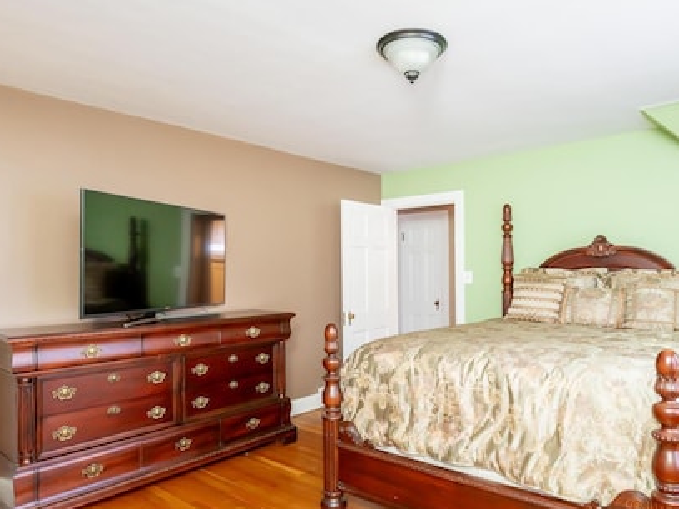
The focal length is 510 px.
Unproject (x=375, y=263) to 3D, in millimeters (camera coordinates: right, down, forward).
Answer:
(375, 97, 5095)

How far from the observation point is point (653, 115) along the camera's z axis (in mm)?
3269

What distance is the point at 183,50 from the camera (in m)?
2.60

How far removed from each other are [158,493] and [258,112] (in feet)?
8.12

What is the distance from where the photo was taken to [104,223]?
3.15 m

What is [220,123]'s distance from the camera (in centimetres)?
383

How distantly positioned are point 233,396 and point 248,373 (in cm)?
19

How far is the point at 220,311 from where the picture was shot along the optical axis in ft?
13.4

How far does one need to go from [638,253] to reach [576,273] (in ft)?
1.53

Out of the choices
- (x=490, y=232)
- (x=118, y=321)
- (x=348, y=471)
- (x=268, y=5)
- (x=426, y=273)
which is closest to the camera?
(x=268, y=5)

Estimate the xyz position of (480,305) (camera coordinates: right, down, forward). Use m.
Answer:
(1.35, 0.49, 4.75)

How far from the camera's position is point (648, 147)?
12.2ft

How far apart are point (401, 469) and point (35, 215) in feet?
8.57

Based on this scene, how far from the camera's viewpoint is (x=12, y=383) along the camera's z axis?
2.75 m

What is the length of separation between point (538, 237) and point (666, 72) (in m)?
1.89

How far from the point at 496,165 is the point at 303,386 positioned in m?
2.73

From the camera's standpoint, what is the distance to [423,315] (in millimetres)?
6087

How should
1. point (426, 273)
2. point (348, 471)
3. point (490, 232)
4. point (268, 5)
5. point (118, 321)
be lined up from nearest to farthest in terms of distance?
point (268, 5) < point (348, 471) < point (118, 321) < point (490, 232) < point (426, 273)

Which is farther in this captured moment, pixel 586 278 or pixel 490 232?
pixel 490 232

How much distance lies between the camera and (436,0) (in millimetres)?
2053

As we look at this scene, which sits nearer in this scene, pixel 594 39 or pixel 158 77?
pixel 594 39

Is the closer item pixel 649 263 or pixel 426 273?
pixel 649 263

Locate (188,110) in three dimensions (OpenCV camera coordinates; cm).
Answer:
(-99, -96, 353)
